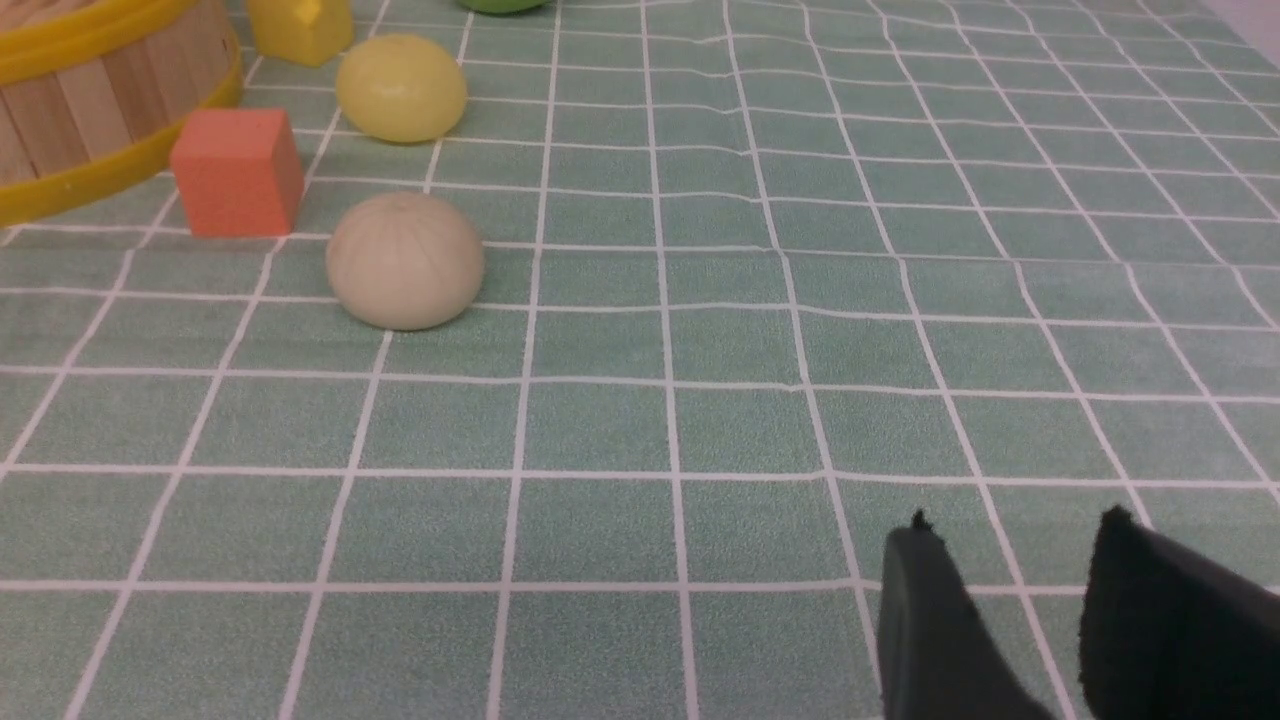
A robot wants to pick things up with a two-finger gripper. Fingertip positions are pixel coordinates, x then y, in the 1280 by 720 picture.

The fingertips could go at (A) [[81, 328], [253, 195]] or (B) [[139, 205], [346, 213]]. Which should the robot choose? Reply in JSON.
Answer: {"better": "B", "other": "finger_hits_object"}

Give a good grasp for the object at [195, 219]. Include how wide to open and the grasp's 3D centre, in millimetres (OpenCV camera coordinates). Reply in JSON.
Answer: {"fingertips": [[175, 195], [324, 196]], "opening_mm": 56, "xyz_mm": [-161, -71, 358]}

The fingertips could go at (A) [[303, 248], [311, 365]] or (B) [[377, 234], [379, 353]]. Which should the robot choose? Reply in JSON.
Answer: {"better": "B", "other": "slips"}

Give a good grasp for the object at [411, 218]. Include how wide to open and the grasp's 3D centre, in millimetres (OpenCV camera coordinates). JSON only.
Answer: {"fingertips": [[282, 284], [533, 273]], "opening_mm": 87, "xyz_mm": [-89, -35, 324]}

